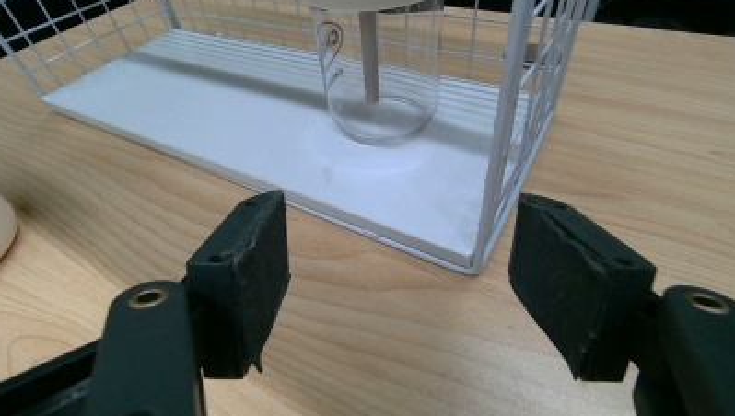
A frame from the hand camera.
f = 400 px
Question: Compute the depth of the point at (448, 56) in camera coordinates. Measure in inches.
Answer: About 14.0 in from the camera.

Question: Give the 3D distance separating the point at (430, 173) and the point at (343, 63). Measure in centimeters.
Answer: The distance is about 7.8 cm.

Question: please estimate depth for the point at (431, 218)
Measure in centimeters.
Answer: The camera is 20.7 cm from the point at (431, 218).

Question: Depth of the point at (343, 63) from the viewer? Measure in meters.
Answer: 0.217 m.

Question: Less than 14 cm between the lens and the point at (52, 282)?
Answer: No

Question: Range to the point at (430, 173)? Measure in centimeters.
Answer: 22.9 cm or so.

